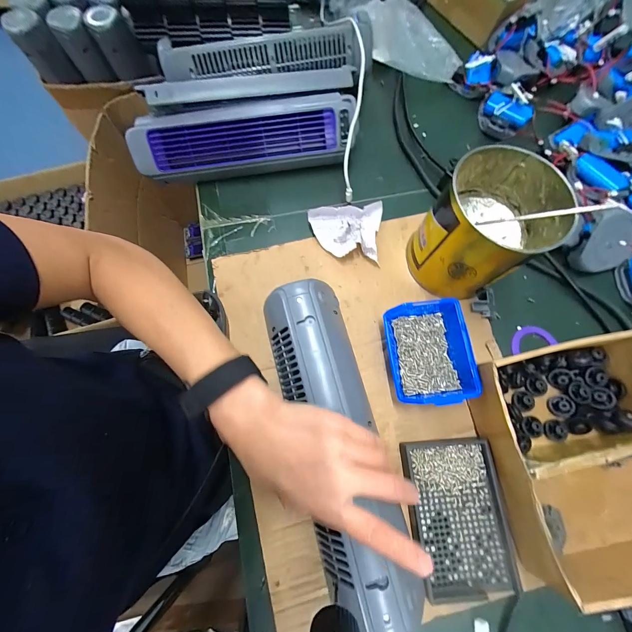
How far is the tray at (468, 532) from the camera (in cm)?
29.1
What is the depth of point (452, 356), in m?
0.30
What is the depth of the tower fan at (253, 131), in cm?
39.5
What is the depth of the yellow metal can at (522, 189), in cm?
32.2
